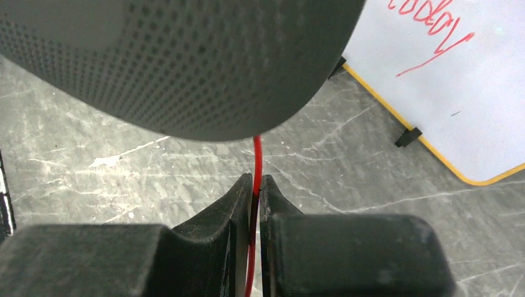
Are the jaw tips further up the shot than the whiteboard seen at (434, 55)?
No.
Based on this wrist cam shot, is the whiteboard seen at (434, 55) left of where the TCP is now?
no
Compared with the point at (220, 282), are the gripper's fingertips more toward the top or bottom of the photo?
The gripper's fingertips are closer to the top edge than the point at (220, 282).
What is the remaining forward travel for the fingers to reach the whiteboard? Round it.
Roughly 23 cm ahead of the tips.
